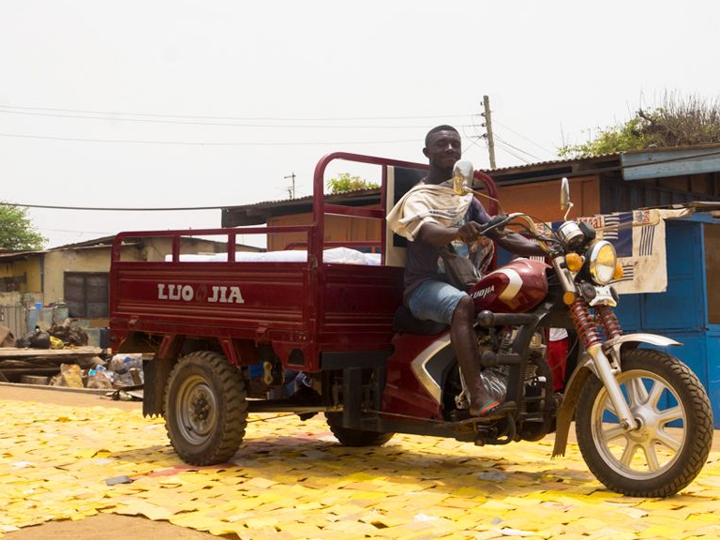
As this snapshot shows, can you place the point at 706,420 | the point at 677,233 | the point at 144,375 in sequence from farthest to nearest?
the point at 677,233, the point at 144,375, the point at 706,420

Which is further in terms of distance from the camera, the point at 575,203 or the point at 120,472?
the point at 575,203

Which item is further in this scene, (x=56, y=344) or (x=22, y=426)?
(x=56, y=344)

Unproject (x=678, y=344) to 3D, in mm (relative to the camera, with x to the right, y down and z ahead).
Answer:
(1762, 413, 4953)

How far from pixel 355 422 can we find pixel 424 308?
1.02 metres

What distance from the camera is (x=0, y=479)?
5.96m

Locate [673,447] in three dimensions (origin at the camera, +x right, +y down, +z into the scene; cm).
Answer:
(167, 95, 477)

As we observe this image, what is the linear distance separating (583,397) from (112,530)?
8.67 ft

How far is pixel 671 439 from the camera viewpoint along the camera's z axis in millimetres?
4799

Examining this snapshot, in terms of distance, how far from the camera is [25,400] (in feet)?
41.3

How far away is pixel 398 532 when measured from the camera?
4207 mm

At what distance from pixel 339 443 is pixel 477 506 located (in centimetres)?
289

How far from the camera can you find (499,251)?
12331 mm

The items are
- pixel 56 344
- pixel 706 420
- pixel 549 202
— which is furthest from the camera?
pixel 56 344

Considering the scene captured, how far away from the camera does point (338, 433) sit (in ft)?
24.2

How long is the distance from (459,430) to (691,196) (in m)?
9.29

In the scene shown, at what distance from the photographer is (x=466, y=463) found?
642 cm

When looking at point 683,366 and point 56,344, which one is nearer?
point 683,366

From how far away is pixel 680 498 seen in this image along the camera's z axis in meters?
4.77

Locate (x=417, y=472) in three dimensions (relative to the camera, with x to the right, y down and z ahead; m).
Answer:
(0.38, 1.35, 6.03)

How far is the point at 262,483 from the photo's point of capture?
5662 mm

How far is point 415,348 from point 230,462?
175 centimetres

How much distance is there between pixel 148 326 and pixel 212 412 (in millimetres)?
1056
